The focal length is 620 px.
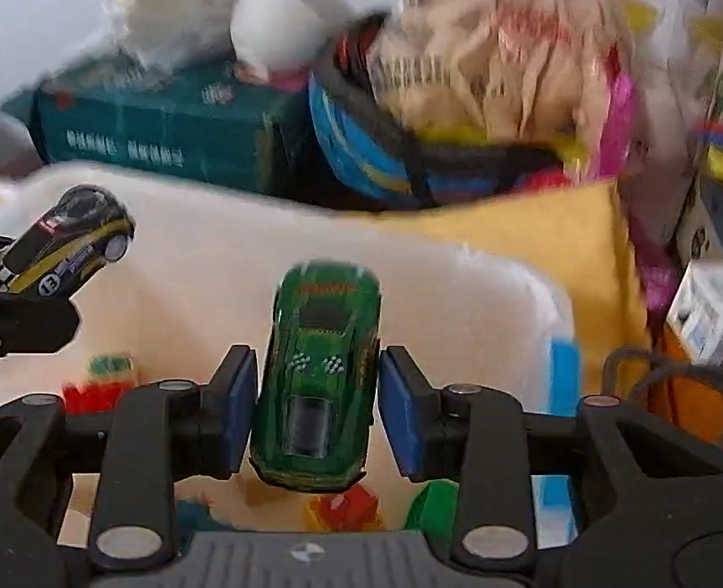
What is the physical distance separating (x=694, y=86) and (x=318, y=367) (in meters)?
0.42

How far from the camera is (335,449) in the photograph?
126mm

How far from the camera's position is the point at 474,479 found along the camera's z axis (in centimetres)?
7.6

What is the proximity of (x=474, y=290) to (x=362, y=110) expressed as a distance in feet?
0.78

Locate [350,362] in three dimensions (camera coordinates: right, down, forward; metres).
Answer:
(-0.002, 0.014, 0.130)

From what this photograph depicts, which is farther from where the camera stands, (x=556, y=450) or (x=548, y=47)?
(x=548, y=47)

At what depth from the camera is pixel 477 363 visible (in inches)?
11.44

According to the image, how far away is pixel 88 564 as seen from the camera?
54 mm

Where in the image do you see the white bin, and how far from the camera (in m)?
(499,289), 0.267 m

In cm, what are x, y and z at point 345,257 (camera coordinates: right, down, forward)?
(-0.7, -1.6, 28.0)

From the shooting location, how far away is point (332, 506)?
28.1 centimetres

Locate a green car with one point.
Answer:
[320, 373]

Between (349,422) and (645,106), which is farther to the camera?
(645,106)

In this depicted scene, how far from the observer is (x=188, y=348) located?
0.34 meters

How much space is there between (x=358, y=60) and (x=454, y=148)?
0.370 ft

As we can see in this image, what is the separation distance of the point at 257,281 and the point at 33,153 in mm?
426

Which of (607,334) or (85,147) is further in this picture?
(85,147)

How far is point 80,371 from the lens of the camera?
13.52 inches

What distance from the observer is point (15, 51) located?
71.0 cm
